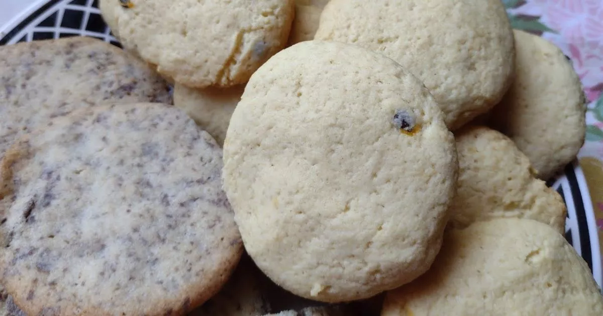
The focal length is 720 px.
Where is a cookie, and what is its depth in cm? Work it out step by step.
Location: (339, 172)
Edge pixels: (314, 40), (363, 297)
Span in pixels = √((363 − 314)² + (297 − 40)²) = 262 px
Real span ≈ 6.6 cm
Distance = focal length × real span ÷ span in pixels = 720 × 6.6 ÷ 262 = 18.1 cm
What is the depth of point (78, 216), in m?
0.21
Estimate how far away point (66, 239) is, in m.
0.21
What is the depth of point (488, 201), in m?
0.21
